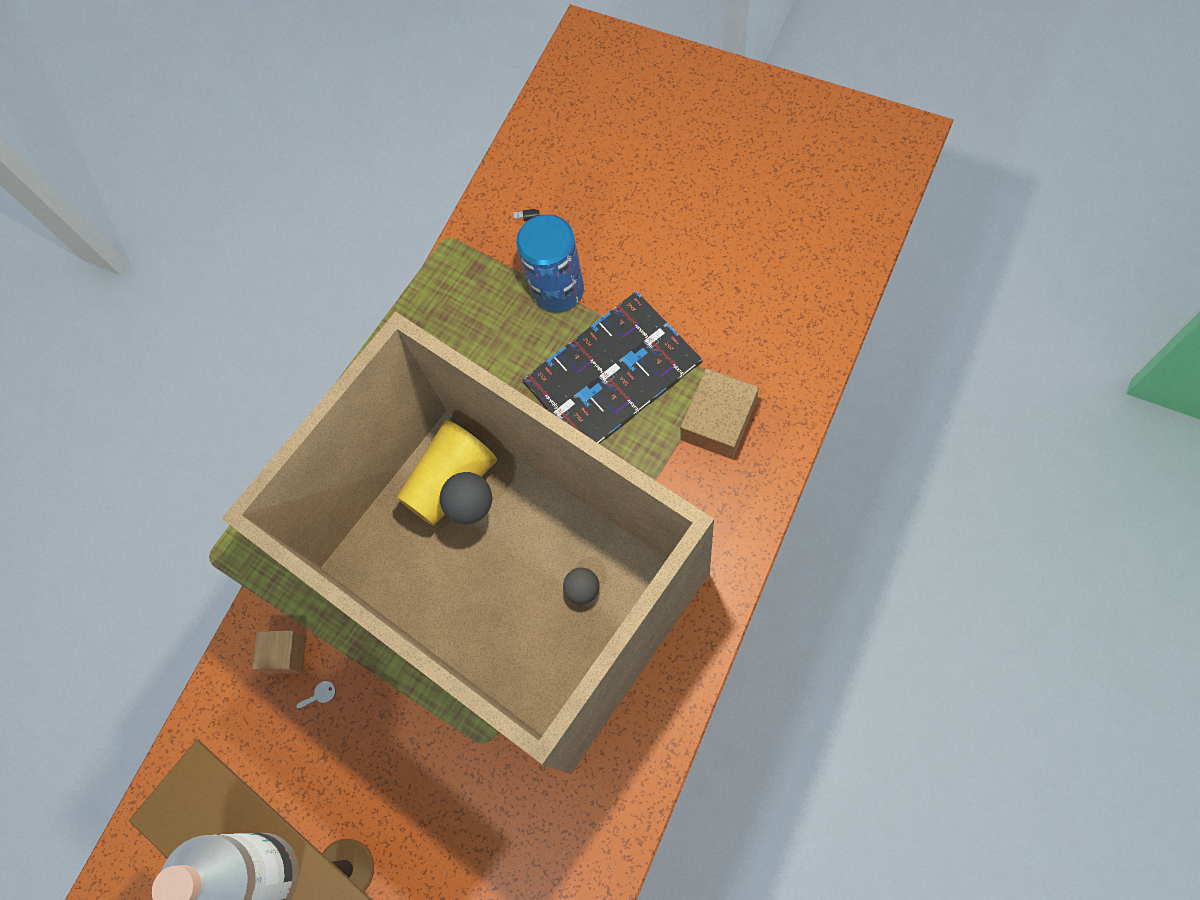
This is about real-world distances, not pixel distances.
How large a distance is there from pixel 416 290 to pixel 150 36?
6.055 feet

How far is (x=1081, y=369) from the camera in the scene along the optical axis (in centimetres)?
209.5

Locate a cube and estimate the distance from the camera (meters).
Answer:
[279, 652], 1.089 meters

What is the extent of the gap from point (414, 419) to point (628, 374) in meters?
0.255

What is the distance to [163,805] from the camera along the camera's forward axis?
88.5cm

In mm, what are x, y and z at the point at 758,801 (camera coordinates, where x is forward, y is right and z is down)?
(1865, 292, 647)

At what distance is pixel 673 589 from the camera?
942 mm

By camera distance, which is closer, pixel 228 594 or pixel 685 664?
pixel 685 664

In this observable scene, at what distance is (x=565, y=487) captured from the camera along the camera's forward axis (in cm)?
114.7

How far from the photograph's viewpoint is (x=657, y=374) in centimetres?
119.4

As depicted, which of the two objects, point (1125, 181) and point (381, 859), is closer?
point (381, 859)

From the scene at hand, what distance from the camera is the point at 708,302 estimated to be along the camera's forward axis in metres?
1.233

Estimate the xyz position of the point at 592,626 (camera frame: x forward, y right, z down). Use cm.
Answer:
(110.7, -0.8, 19.3)

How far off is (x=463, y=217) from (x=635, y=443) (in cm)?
38.4

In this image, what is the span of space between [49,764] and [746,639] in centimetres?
139.3

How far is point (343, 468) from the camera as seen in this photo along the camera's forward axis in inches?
42.17

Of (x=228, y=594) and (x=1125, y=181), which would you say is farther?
(x=1125, y=181)

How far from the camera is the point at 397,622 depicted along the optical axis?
1127 millimetres

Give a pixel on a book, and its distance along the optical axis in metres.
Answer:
[613, 369], 1.201 metres
